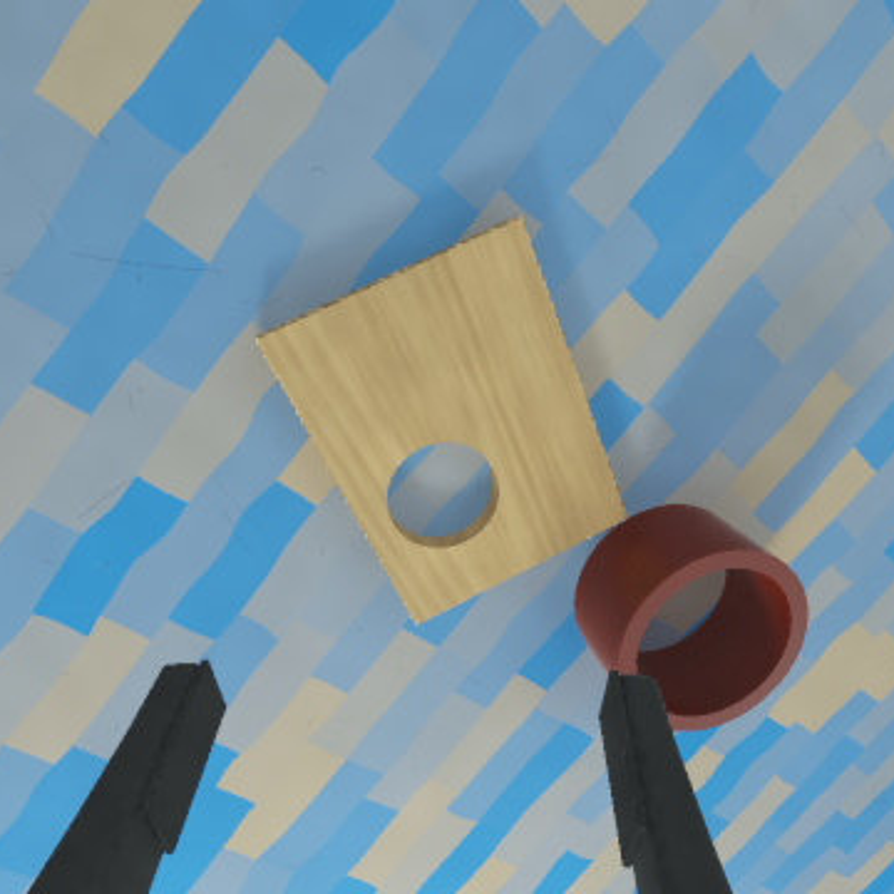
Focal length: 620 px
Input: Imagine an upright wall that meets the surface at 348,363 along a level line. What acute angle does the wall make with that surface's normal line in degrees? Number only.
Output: 0
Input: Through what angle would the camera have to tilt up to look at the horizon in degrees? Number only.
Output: 68
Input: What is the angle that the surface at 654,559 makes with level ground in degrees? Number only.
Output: 90
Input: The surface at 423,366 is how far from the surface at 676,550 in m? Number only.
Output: 0.13
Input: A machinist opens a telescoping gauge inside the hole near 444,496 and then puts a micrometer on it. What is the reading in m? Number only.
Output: 0.05
